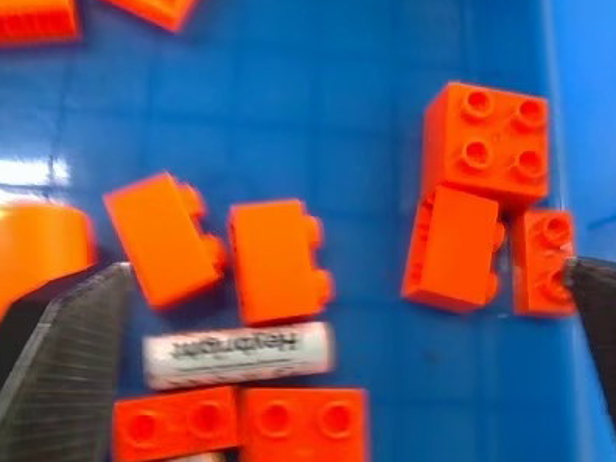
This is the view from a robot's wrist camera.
[INFO] 3D distance between the surface at (x=203, y=0) and the surface at (x=534, y=343) (inches): 5.4
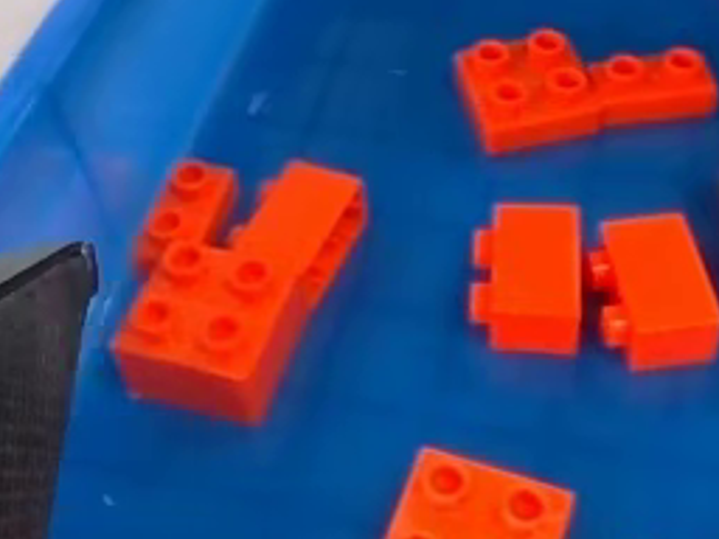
[INFO] 3D distance between the surface at (x=563, y=517) and the surface at (x=445, y=68) (inches): 5.3
